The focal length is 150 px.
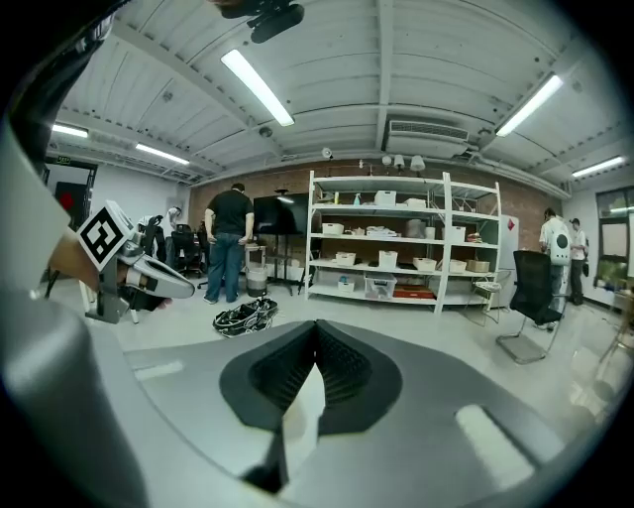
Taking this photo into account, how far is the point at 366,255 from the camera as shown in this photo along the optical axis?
2520 millimetres

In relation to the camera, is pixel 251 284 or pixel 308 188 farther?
pixel 308 188

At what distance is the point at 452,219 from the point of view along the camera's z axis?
6.395ft

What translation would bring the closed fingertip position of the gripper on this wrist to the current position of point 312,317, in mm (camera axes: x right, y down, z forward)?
(-47, 817, 1610)

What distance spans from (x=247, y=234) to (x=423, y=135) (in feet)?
9.620

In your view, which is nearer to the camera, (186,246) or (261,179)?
(186,246)

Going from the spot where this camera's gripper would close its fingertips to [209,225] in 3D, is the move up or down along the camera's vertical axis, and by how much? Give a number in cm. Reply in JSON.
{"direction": "up", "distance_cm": 33.1}

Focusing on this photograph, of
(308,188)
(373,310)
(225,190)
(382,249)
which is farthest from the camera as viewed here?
(225,190)

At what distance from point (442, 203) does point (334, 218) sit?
1.957m

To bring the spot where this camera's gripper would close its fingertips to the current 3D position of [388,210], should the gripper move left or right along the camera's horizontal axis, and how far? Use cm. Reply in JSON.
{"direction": "right", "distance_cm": 102.0}

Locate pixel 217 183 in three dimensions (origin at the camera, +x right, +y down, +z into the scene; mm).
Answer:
(-2809, -1788, 3588)

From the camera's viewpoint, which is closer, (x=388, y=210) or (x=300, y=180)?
(x=388, y=210)

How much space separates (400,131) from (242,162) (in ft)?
11.643

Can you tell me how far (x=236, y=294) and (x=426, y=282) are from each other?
302.0cm

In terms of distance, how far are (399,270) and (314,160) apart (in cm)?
246.3

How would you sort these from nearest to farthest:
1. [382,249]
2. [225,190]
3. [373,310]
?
[373,310]
[382,249]
[225,190]

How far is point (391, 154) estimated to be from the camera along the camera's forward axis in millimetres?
2268

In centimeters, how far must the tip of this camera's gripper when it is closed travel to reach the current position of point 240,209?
212.8

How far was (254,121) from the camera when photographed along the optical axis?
6.410ft

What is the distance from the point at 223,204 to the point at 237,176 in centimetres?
216.6

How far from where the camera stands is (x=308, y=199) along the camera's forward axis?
2.350 metres

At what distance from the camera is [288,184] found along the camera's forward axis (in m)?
2.927

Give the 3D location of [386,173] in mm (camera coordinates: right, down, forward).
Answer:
(1231, -1292, 2348)

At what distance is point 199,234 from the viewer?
205.9 centimetres

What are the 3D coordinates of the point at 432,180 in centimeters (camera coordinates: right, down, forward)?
(158.1, -90.8, 165.2)

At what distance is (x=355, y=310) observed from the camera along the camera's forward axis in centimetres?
193.3

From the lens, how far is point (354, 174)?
257.3 cm
